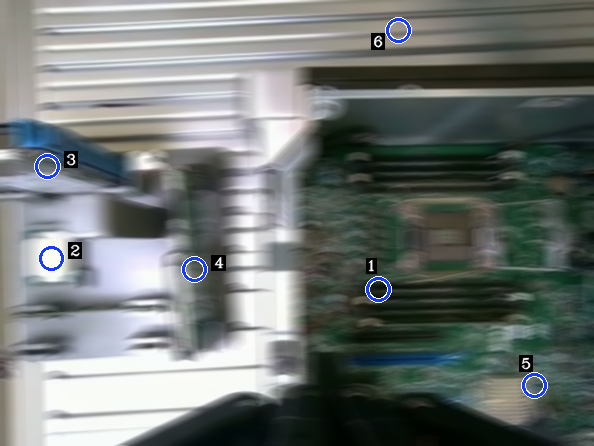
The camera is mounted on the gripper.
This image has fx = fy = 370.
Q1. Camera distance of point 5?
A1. 35.4 cm.

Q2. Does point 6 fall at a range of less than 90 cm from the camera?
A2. Yes.

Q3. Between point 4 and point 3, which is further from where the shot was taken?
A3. Point 4.

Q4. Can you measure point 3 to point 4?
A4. 13.1 cm.

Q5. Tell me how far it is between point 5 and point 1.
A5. 18.0 cm.

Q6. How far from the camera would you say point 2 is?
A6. 35.2 cm.

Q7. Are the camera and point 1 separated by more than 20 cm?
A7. Yes.

